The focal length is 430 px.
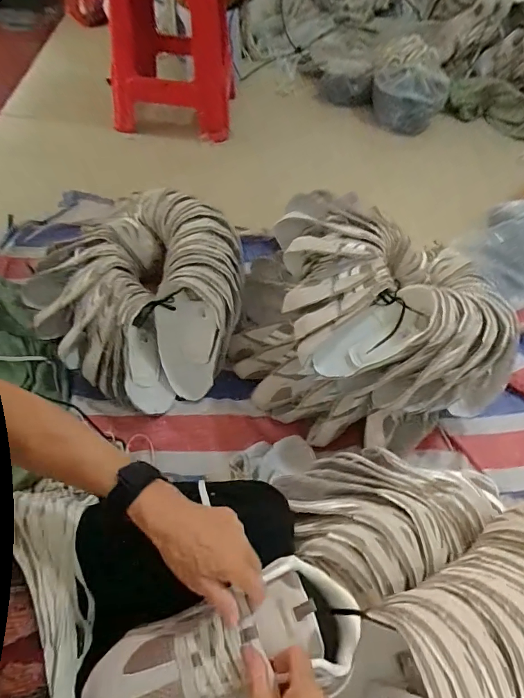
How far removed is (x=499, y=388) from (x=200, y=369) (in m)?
0.596

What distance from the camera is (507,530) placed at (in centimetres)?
52.4

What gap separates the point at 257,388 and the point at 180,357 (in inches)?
6.86

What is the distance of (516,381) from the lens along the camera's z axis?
38.40 inches

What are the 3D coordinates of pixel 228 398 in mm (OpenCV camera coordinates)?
(-72, 106, 911)

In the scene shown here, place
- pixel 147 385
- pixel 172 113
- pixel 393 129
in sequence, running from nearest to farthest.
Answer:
pixel 147 385 < pixel 172 113 < pixel 393 129

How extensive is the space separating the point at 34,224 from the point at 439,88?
1.417 meters

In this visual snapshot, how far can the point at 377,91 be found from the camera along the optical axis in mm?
1636

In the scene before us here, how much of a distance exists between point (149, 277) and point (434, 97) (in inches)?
50.17

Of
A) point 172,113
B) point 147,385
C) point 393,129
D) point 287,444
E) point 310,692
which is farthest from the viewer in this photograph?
point 393,129

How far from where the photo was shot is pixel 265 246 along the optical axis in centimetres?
113.4

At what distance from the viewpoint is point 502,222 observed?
43.56 inches

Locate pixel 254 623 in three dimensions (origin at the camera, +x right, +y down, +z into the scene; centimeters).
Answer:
(-0.7, 25.6, 39.9)

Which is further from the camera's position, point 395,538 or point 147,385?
point 147,385

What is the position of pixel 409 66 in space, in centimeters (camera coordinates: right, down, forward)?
(51.6, -98.9, 149.8)

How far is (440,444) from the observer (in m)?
0.891

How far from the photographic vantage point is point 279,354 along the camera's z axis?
874 millimetres

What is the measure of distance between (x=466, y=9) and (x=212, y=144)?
111.9 cm

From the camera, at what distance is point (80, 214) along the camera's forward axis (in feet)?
3.799

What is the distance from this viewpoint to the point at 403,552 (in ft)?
1.689

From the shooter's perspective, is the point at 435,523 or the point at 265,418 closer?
the point at 435,523

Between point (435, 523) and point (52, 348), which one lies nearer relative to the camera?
point (435, 523)

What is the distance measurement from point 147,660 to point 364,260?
68.4 centimetres
